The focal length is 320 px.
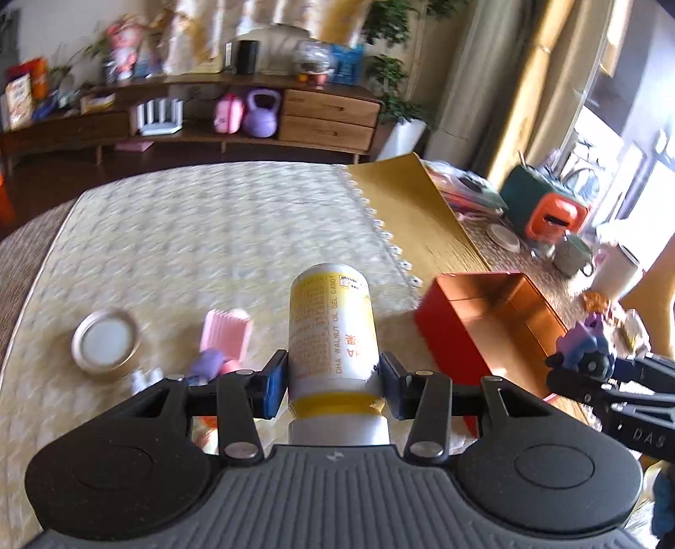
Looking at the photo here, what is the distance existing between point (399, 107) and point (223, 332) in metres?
1.635

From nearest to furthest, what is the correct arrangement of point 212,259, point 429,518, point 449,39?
point 429,518 < point 212,259 < point 449,39

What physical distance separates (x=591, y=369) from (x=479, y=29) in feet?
6.003

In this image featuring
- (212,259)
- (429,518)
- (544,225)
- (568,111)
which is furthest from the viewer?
(568,111)

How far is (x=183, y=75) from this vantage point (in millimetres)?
1323

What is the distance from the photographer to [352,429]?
0.106 metres

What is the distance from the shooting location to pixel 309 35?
1305mm

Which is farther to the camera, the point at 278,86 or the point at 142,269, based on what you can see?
the point at 278,86

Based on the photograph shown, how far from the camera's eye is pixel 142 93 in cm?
127.3

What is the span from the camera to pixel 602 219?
6.338 feet

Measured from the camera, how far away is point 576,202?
0.534 meters

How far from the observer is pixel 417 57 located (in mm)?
1410

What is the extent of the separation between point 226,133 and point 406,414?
1.720 meters

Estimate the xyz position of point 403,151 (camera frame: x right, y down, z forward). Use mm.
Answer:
(403, -755, 1702)

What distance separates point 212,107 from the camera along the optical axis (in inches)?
61.88

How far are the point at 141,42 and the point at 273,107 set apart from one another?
0.972 m

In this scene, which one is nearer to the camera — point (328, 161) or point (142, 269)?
point (142, 269)

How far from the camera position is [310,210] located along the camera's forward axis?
0.501m

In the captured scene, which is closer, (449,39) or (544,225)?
(544,225)

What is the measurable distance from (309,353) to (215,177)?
49.7 cm

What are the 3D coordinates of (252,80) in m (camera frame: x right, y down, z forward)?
(-0.429, -1.060, 1.383)

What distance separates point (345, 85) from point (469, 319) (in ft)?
5.447

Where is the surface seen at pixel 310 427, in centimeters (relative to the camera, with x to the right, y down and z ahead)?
(-0.9, 5.5, 11.0)
